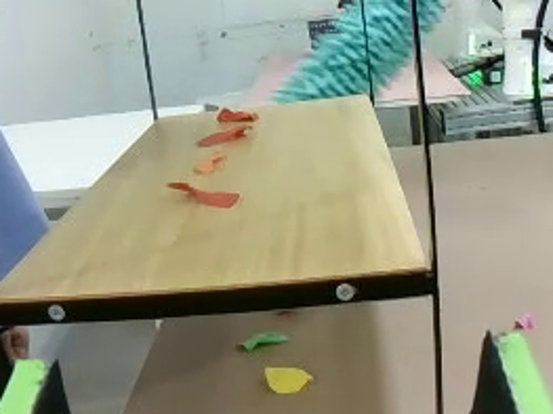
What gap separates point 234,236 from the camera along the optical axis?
37.3 cm

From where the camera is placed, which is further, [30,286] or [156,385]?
[156,385]

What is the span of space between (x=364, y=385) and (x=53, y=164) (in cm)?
88.9

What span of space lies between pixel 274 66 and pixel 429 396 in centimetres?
218.5

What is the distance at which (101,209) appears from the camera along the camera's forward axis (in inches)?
17.40

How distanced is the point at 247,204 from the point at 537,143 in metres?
0.738

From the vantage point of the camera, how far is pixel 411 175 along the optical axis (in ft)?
3.198

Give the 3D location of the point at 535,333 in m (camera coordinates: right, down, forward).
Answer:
(0.200, 0.099, 0.562)

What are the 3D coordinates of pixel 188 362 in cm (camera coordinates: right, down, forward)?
(-6.8, 12.2, 58.7)

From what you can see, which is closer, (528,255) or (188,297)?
(188,297)

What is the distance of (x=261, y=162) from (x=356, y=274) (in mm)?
195

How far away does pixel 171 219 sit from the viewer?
41.2cm

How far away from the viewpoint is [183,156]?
21.22 inches

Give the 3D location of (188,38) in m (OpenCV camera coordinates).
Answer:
(-0.419, -0.803, 3.571)

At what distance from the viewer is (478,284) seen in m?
0.655

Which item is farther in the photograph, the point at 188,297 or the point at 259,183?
the point at 259,183

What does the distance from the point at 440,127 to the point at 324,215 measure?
68.38 inches

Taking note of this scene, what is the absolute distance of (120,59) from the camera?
11.854ft

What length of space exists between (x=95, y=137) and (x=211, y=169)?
1005mm

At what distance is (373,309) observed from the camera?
0.634 meters

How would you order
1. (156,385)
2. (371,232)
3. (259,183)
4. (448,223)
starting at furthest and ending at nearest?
(448,223) > (156,385) > (259,183) > (371,232)

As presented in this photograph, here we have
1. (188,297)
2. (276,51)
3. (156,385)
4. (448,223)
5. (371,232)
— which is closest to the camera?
(188,297)

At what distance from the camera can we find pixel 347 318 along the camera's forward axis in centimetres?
62.8
